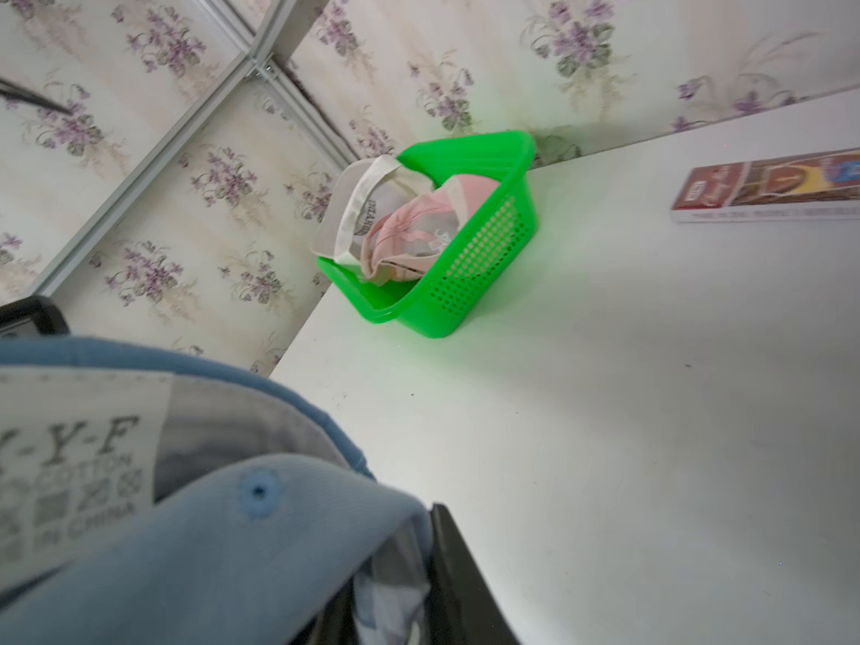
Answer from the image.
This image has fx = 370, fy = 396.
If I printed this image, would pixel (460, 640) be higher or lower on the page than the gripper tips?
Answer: lower
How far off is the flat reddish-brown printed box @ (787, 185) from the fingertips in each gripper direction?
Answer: 296 millimetres right, 45 millimetres up, 222 millimetres forward
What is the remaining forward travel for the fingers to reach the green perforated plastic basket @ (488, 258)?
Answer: 345 millimetres
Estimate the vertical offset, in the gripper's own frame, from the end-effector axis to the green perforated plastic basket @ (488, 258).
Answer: 50 millimetres down
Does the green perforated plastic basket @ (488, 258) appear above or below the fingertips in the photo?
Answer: above
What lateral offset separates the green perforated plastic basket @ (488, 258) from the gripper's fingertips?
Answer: 120 millimetres right
